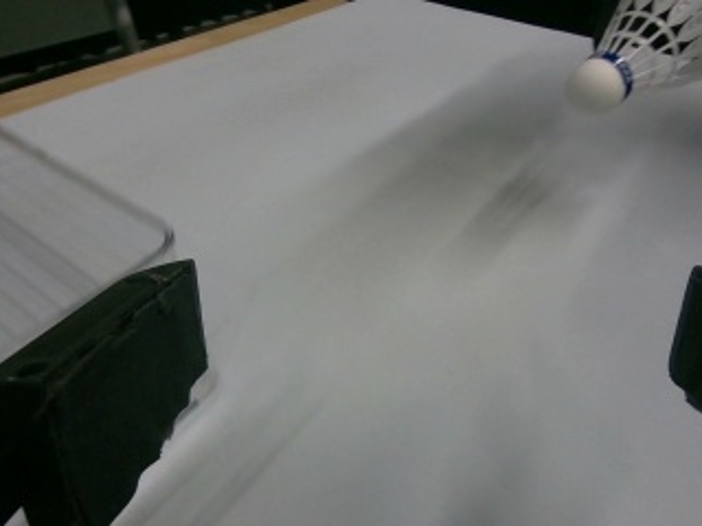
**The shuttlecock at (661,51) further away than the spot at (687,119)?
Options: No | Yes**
No

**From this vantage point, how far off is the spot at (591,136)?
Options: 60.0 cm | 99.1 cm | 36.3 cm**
36.3 cm

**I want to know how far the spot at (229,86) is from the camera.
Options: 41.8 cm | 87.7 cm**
41.8 cm

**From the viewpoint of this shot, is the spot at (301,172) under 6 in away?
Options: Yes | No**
No

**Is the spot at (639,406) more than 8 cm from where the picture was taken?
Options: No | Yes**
Yes

